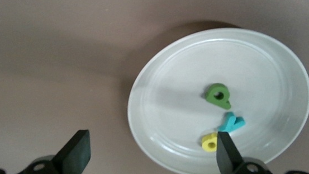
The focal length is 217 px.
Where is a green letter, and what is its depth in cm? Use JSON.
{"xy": [219, 96], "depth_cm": 24.7}
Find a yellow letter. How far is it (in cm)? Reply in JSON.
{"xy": [209, 142], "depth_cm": 27.8}
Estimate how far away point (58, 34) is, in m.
0.224
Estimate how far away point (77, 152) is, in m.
0.129
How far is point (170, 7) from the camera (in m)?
0.213
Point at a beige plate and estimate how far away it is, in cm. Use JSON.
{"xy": [173, 90], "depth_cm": 24.5}
